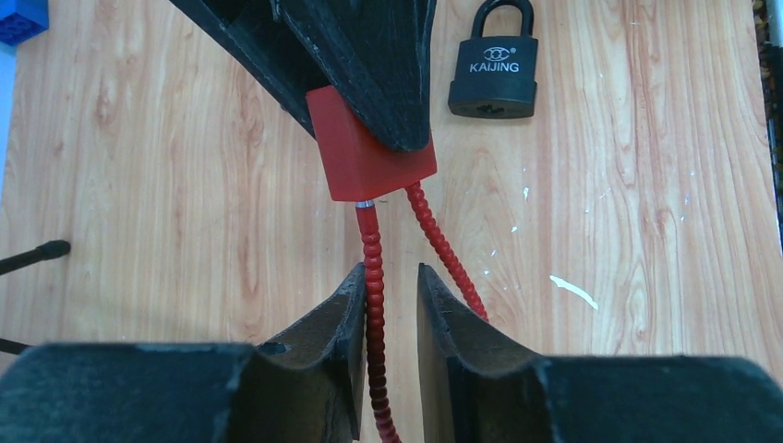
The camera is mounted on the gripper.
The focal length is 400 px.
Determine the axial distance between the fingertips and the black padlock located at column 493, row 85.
6.0 inches

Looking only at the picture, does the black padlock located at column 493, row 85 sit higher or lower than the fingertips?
Higher

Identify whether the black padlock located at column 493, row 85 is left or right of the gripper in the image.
Right

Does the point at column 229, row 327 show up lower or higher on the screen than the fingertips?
Lower

